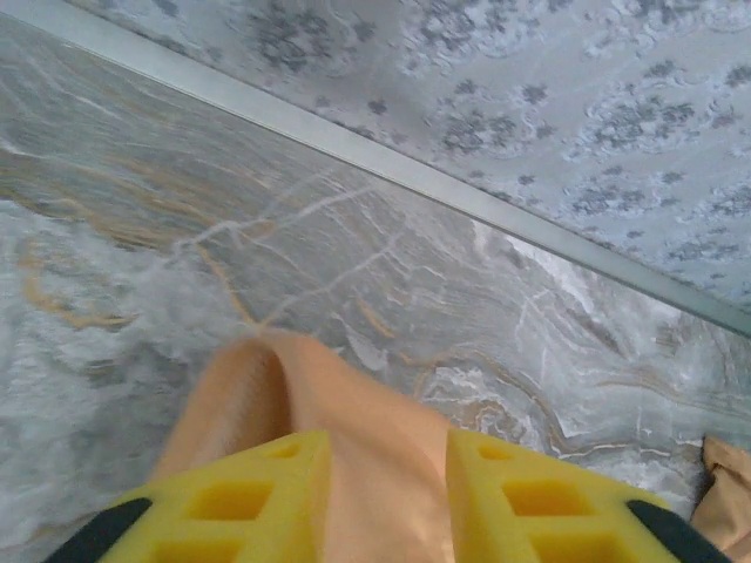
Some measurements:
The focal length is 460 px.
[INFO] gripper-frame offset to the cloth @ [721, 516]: right by 10.1 inches / down by 9.5 inches / forward by 6.8 inches
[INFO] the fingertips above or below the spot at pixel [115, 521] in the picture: above
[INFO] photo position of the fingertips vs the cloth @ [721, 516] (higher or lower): higher
